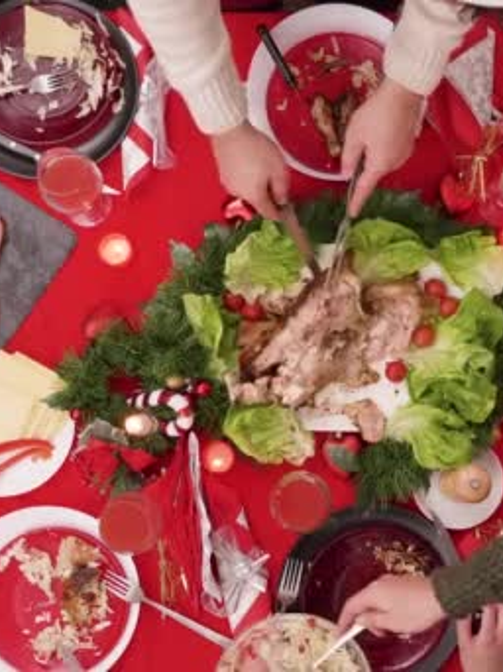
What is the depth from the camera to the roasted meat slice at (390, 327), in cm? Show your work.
Edge pixels: (392, 281), (392, 360)
Real size across the line of sight ≈ 14.8 cm
Apparent size = 360 − 281 = 79 px
Focal length ≈ 870 px
Depth = focal length × real size ÷ apparent size = 870 × 14.8 ÷ 79 = 163.0 cm
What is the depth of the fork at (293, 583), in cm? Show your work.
Edge pixels: (298, 558), (281, 611)
Real size across the line of sight ≈ 10.3 cm
Apparent size = √((298 − 281)² + (611 − 558)²) = 56 px
Depth = focal length × real size ÷ apparent size = 870 × 10.3 ÷ 56 = 160.0 cm
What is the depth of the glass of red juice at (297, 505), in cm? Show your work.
Edge pixels: (300, 470), (300, 534)
Real size across the line of sight ≈ 11.7 cm
Apparent size = 534 − 470 = 64 px
Depth = focal length × real size ÷ apparent size = 870 × 11.7 ÷ 64 = 159.0 cm
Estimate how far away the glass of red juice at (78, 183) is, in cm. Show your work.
Edge pixels: (73, 151), (74, 224)
Real size across the line of sight ≈ 13.8 cm
Apparent size = √((74 − 73)² + (224 − 151)²) = 73 px
Depth = focal length × real size ÷ apparent size = 870 × 13.8 ÷ 73 = 164.5 cm
